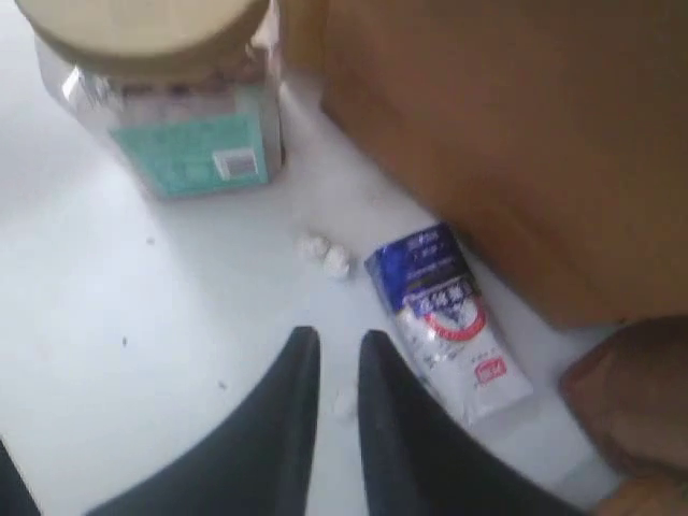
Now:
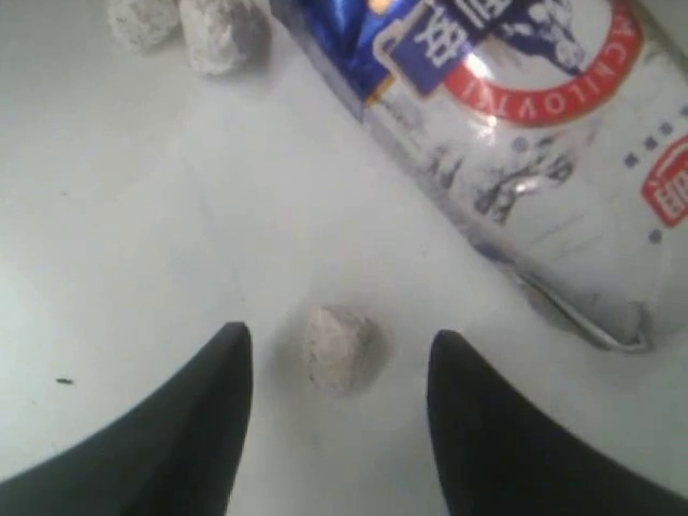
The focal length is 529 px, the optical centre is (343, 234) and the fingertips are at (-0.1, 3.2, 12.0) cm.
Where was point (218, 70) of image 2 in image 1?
[337, 277]
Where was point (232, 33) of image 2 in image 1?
[348, 268]
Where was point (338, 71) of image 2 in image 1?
[387, 300]
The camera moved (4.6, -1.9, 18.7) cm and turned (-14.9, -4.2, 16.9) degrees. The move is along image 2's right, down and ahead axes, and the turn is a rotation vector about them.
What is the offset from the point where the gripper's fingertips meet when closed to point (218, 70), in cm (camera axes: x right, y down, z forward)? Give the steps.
Match in image 1: (337, 277)
Lens distortion: small
With the camera's turn undone = (337, 277) rotated by (14.9, 4.2, -16.9) degrees = (368, 134)
Shift in x = 368 - 218 = 150 px
Pixels from centre = 368 - 343 = 25 px
Depth = (focal length * move right - pixels from centre * move ahead) / shift = (529 * 4.6 - 25 * 18.7) / 150 = (2433.4 - 467.5) / 150 = 1965.9 / 150 = 13.1 cm
Right of the camera = (x - centre x) * depth / focal length = (218 - 343) * 13.1 / 529 = -3.1 cm
Down from the camera = (y - centre y) * depth / focal length = (70 - 234) * 13.1 / 529 = -4.1 cm
From the fingertips = (right, down, depth) - fingertips = (-3.1, -4.1, 13.1) - (-0.1, 3.2, 12.0) = (-3.0, -7.3, 1.1) cm
Is that point where the fingertips would close? no
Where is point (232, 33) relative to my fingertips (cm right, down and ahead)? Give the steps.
Match in image 1: (348, 268)
Lens distortion: small
With the camera's turn undone = (348, 268) rotated by (14.9, 4.2, -16.9) degrees = (376, 122)
Shift in x = 376 - 232 = 144 px
Pixels from centre = 376 - 343 = 33 px
Depth = (focal length * move right - pixels from centre * move ahead) / shift = (529 * 4.6 - 33 * 18.7) / 144 = (2433.4 - 617.1) / 144 = 1816.3 / 144 = 12.6 cm
Right of the camera = (x - centre x) * depth / focal length = (232 - 343) * 12.6 / 529 = -2.6 cm
Down from the camera = (y - centre y) * depth / focal length = (33 - 234) * 12.6 / 529 = -4.8 cm
From the fingertips = (right, down, depth) - fingertips = (-2.6, -4.8, 12.6) - (-0.1, 3.2, 12.0) = (-2.5, -8.0, 0.6) cm
Is that point where the fingertips would close? no
